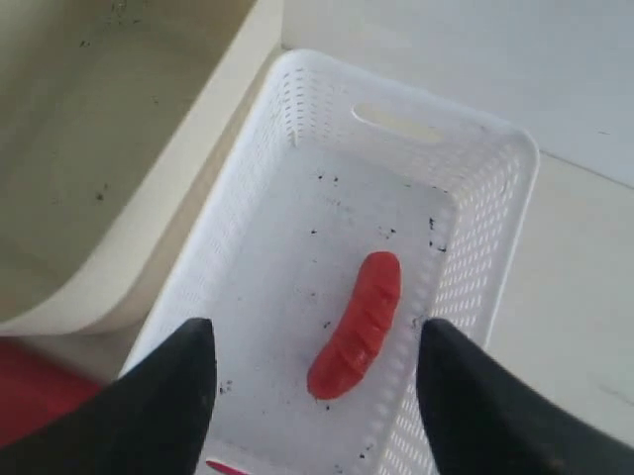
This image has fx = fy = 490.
the red sausage major axis length ... 3.7 inches.
the red sausage physical width ... 1.1 inches.
